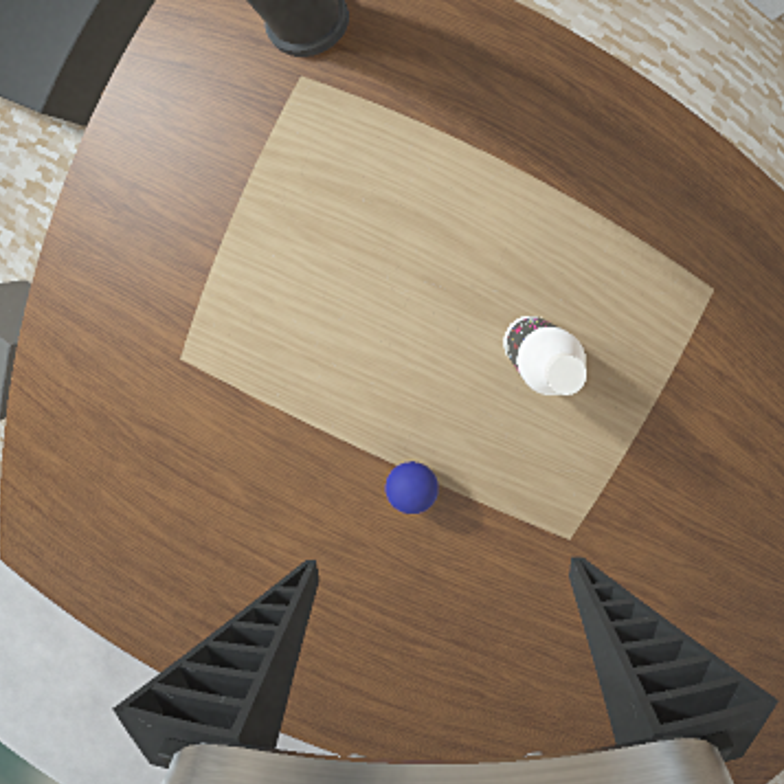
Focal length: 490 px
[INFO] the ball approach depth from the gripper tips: 30 cm
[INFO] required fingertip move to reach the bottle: 8 cm to the right, then 3 cm up, then 23 cm forward
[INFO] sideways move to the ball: 3 cm to the left
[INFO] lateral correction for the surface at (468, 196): Right
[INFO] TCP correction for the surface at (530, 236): 9 cm to the right, then 12 cm up
